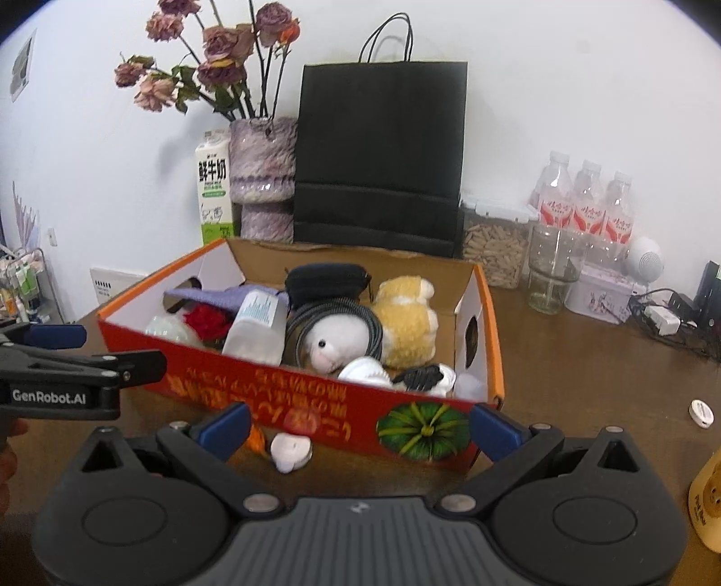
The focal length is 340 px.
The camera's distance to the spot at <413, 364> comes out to 29.4 cm.
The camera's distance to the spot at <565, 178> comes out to 42.3 cm.
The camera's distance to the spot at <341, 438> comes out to 21.7 cm.
